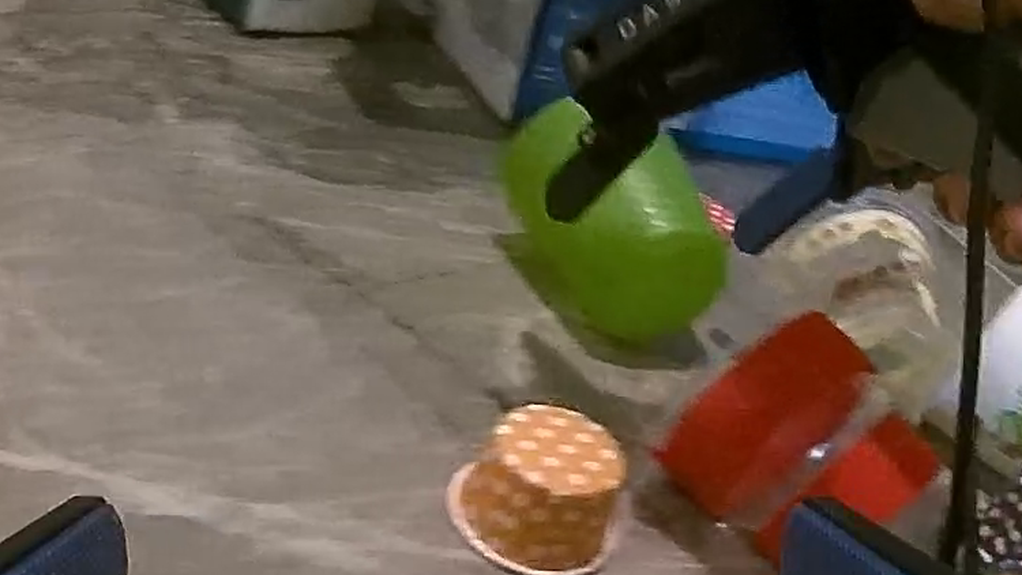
Does the orange dotted paper cup at pixel (544,489) have a width above 7 centimeters?
A: Yes
B: No
B: No
Down or up in the picture: which way must the green cup at pixel (623,235) go to end up at the orange dotted paper cup at pixel (544,489)?
A: up
B: down
B: down
